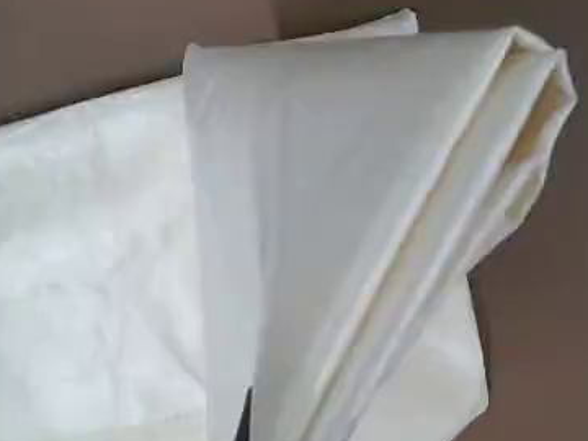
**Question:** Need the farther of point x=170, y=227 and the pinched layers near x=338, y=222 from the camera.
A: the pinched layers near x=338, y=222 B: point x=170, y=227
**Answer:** B: point x=170, y=227

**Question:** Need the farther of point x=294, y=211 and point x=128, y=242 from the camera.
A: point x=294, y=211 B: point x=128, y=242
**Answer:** B: point x=128, y=242

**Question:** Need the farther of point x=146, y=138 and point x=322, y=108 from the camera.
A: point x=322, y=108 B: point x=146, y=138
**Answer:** B: point x=146, y=138

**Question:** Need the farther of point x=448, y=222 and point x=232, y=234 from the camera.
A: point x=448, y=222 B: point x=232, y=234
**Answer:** B: point x=232, y=234

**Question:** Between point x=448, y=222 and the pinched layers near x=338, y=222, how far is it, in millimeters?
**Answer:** 24 mm

